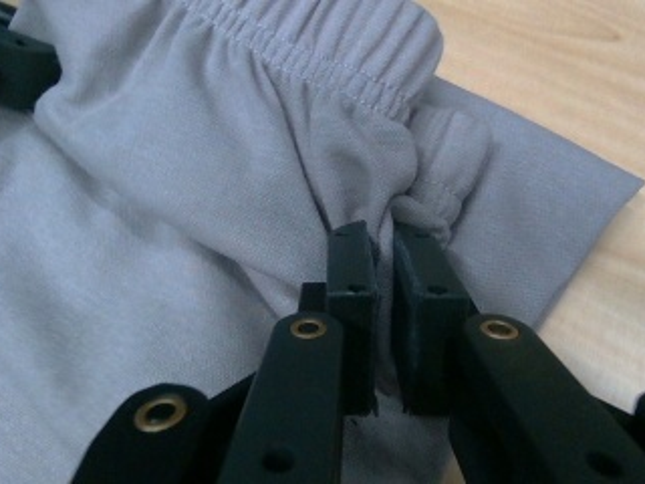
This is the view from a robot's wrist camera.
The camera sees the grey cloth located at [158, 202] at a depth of 4.1 in.
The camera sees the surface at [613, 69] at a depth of 5.4 in.
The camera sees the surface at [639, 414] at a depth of 2.2 in.
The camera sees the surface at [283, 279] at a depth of 3.8 in.
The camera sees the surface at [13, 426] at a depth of 3.6 in.
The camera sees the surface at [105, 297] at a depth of 4.0 in.
